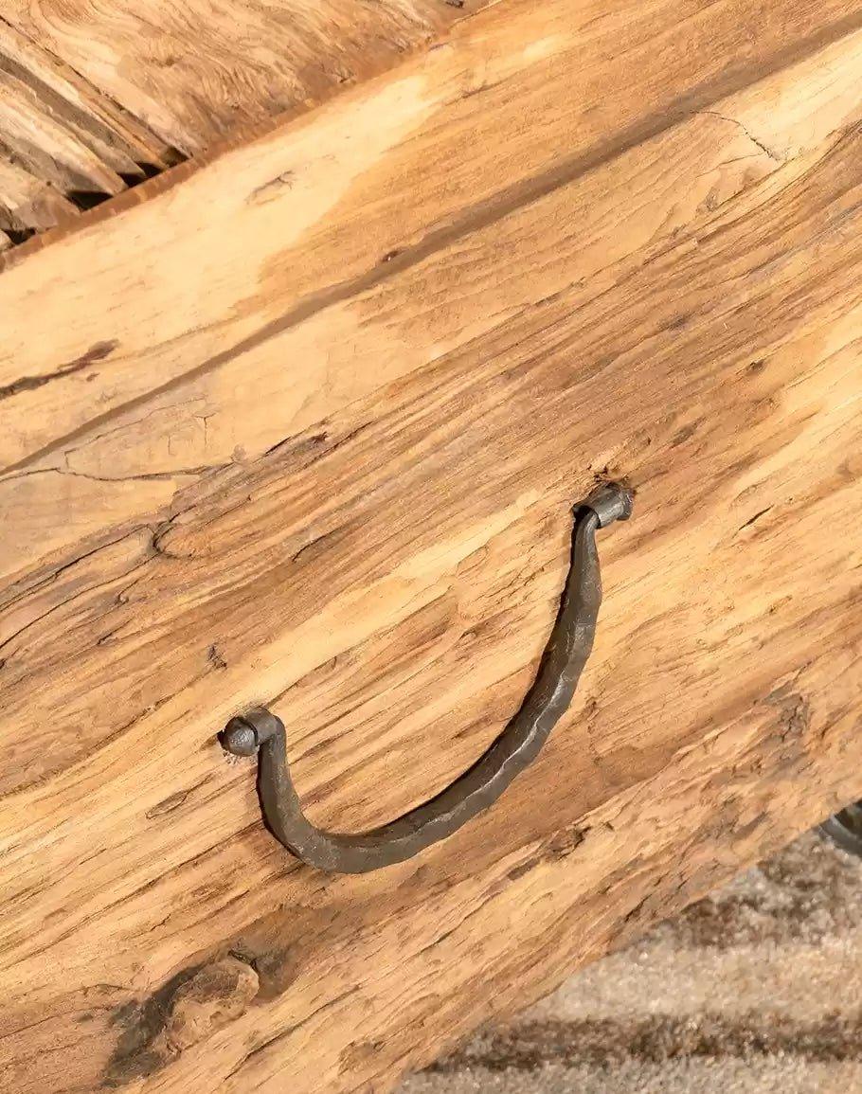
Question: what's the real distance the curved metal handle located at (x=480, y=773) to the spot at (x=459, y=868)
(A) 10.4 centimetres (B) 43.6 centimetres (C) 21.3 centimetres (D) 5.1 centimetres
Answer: D

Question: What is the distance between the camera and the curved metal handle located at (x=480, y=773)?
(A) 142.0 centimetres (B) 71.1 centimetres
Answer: B

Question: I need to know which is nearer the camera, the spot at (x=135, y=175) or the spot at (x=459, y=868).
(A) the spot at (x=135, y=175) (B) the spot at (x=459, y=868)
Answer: A

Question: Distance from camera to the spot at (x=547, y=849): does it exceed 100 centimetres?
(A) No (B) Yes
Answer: A

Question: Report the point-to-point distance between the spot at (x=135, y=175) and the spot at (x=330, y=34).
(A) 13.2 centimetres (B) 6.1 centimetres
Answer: B

